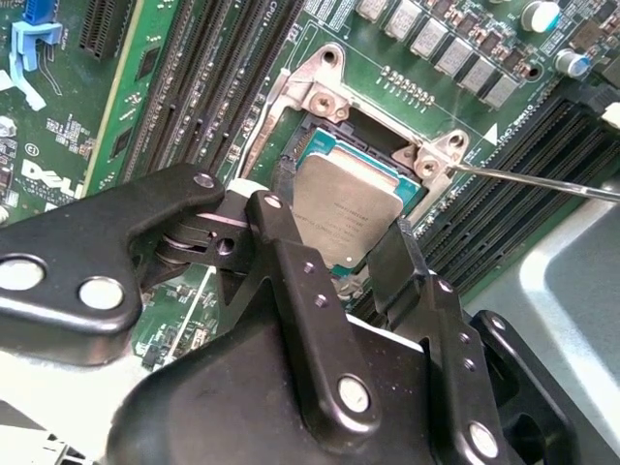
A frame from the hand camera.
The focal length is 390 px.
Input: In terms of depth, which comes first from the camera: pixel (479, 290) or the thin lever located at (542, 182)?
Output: thin lever located at (542, 182)
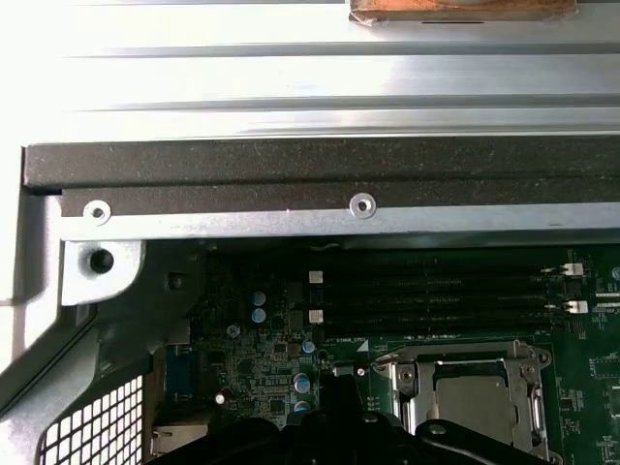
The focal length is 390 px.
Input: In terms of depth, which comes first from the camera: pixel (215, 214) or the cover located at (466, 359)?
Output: pixel (215, 214)
